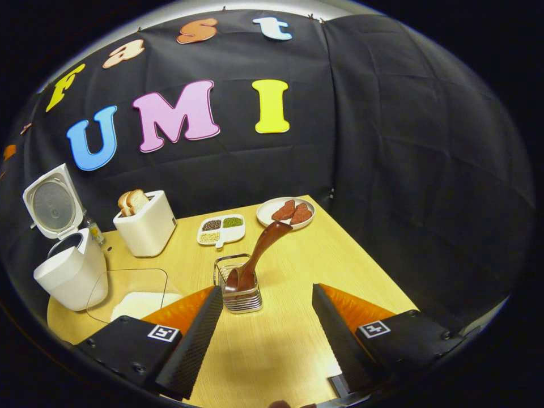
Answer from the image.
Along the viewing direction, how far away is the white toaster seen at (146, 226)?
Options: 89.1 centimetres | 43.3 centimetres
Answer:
43.3 centimetres
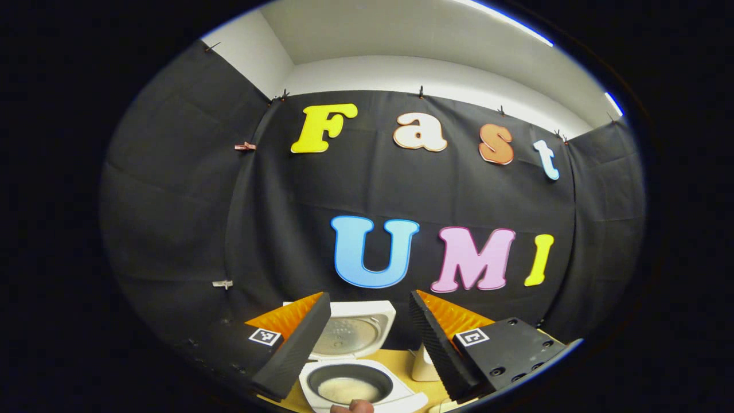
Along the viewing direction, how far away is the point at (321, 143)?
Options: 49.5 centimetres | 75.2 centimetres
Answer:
75.2 centimetres
